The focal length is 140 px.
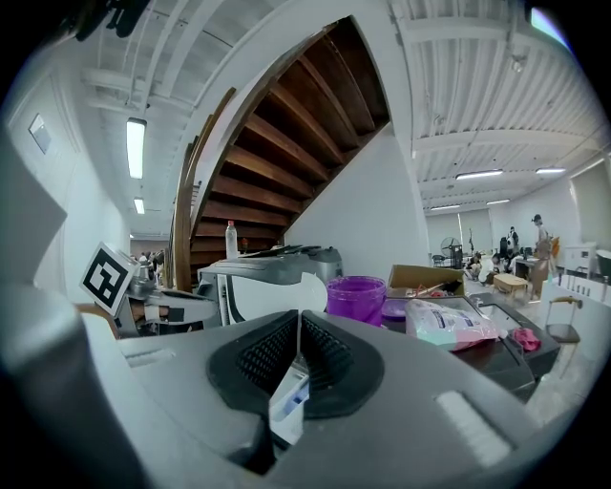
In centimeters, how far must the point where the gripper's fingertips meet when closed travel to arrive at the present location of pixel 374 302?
25.5

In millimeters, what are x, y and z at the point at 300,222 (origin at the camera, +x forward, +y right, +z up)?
(1932, -35, 250)

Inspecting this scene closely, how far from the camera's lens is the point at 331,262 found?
49.42 inches

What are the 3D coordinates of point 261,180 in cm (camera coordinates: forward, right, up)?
(125.8, -38.7, 56.3)

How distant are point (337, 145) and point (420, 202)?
128.5cm

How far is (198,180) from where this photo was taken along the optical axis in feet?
4.607

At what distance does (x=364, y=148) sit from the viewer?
4.703 feet

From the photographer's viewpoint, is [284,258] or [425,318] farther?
[284,258]

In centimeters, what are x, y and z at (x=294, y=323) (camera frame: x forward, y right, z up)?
(9.7, -0.6, -6.1)

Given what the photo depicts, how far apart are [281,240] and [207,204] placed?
119.8 centimetres

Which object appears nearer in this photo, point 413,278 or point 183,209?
point 413,278

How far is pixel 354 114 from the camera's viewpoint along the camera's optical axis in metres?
1.093

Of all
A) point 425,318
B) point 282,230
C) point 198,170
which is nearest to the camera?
point 425,318

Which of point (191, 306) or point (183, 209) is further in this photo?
point (183, 209)

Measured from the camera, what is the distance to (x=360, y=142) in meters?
1.396

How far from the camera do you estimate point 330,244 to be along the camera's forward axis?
171.0 cm

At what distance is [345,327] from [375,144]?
1.904m

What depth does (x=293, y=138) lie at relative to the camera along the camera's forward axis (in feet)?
3.615

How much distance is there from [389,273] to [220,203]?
6.057ft

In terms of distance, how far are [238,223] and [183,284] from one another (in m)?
0.885

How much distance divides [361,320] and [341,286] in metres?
0.155

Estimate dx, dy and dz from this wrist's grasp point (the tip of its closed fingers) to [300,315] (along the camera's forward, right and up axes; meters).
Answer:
(-0.004, 0.005, -0.004)

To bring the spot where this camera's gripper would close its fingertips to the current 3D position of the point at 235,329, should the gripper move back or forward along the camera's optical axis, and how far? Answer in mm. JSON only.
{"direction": "back", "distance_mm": 36}

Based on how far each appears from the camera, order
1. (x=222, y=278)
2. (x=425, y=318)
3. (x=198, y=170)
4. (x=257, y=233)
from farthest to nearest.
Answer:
(x=257, y=233)
(x=198, y=170)
(x=222, y=278)
(x=425, y=318)

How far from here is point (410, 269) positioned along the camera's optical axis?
2.901 ft

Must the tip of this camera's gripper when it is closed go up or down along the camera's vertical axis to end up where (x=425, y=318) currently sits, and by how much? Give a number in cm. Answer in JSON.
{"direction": "down", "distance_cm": 12.3}

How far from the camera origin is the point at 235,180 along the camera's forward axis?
1150 mm
